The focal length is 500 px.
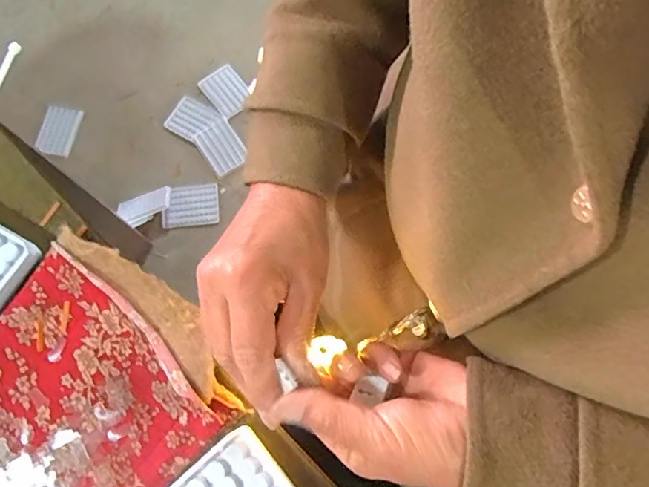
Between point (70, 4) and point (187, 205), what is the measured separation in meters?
0.626

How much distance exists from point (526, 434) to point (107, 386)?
25.7 cm

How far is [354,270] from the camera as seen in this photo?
15.92 inches

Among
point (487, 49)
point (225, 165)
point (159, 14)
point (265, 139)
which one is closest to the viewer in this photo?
point (487, 49)

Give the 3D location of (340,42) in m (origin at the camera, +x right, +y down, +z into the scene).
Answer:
(0.009, -0.122, 0.302)

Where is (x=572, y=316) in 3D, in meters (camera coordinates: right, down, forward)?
(0.113, 0.033, 0.232)

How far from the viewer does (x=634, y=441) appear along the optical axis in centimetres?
23.4

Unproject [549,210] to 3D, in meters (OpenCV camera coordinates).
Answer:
(0.093, -0.014, 0.210)

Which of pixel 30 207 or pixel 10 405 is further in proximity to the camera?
pixel 30 207

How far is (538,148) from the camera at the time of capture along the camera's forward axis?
20.2 centimetres

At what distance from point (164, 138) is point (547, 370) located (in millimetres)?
1082

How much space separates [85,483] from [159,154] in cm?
94.1

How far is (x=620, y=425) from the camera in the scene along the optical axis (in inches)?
9.35

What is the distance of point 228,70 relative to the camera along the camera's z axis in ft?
3.875

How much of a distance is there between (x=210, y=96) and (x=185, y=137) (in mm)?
121

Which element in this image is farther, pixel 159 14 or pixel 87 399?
pixel 159 14

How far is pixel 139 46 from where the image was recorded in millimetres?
1204

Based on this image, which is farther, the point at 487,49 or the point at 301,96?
the point at 301,96

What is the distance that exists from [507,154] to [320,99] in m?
0.130

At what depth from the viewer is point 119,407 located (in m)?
0.323

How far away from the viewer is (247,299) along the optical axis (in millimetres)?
254

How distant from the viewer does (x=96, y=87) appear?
116.3 centimetres

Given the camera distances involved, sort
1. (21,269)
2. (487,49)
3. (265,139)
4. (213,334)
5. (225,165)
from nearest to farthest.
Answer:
(487,49), (213,334), (265,139), (21,269), (225,165)
